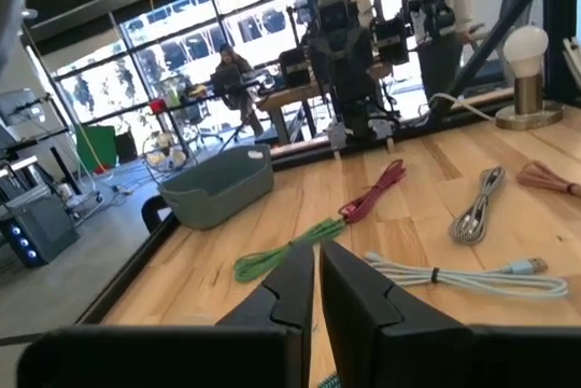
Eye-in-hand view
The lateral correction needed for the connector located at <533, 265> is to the right.
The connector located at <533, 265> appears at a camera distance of 0.31 m.
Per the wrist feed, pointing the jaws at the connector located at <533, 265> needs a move down.
